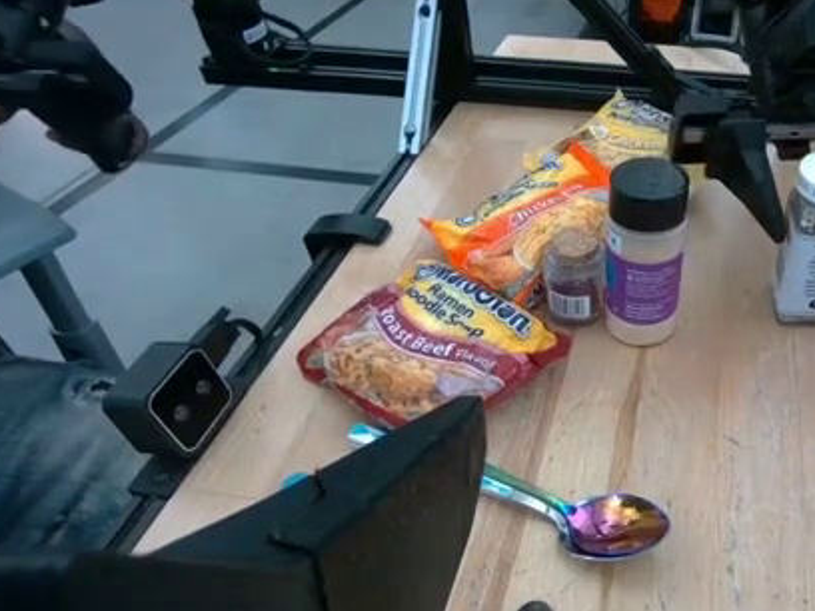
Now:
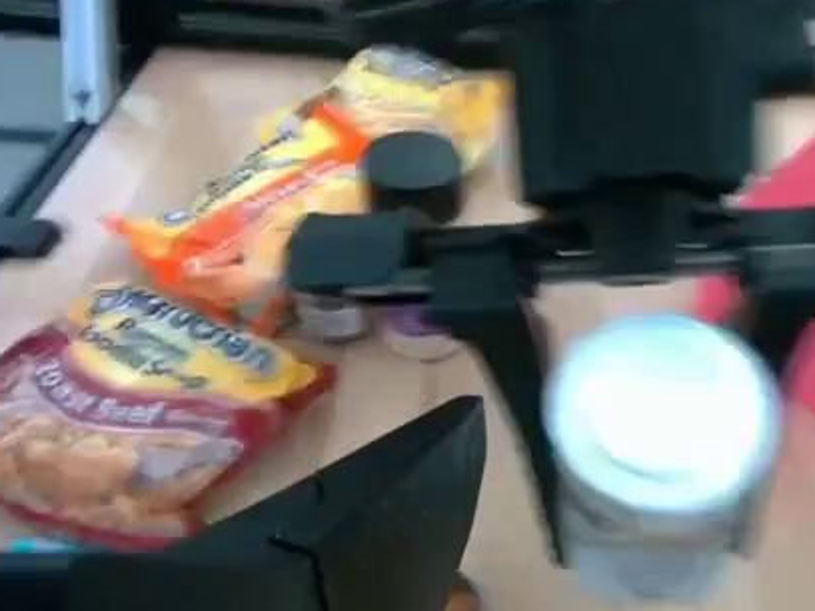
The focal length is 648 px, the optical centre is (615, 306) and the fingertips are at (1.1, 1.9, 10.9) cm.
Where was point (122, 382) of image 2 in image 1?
[431, 327]
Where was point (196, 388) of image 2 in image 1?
[476, 336]
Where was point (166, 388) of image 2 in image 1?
[458, 334]
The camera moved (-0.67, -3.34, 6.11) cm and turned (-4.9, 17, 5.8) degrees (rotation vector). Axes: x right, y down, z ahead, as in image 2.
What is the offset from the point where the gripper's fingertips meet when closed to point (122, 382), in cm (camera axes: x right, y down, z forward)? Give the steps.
Match in image 1: (431, 327)
Lens distortion: small
Corrected for the turn = (431, 327) rotated by (4.9, -17, -5.8) degrees = (198, 302)
Disparity in y = 302 − 382 = -80 px
Pixels from centre = 302 − 306 = -4 px
Depth = (focal length × move down − pixels from centre × move ahead) ÷ disparity = (648 × (-3.34) − (-4) × 6.11) ÷ (-80) = (-2164.32 − (-24.44)) ÷ (-80) = -2139.88 ÷ (-80) = 26.7 cm
Right of the camera ≈ -20.6 cm
Down from the camera ≈ 3.2 cm
Offset = (right, down, depth) − fingertips = (-20.6, 3.2, 26.7) − (1.1, 1.9, 10.9) = (-21.7, 1.3, 15.8) cm
Would the fingertips close on that exact spot? no
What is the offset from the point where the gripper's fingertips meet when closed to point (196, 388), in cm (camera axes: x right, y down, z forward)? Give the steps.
Match in image 1: (476, 336)
Lens distortion: small
Corrected for the turn = (476, 336) rotated by (4.9, -17, -5.8) degrees = (256, 307)
Disparity in y = 307 − 388 = -81 px
Pixels from centre = 307 − 306 = 1 px
Depth = (focal length × move down − pixels from centre × move ahead) ÷ disparity = (648 × (-3.34) − 1 × 6.11) ÷ (-81) = (-2164.32 − 6.11) ÷ (-81) = -2170.43 ÷ (-81) = 26.8 cm
Right of the camera ≈ -17.5 cm
Down from the camera ≈ 3.4 cm
Offset = (right, down, depth) − fingertips = (-17.5, 3.4, 26.8) − (1.1, 1.9, 10.9) = (-18.6, 1.5, 15.9) cm
Would the fingertips close on that exact spot? no
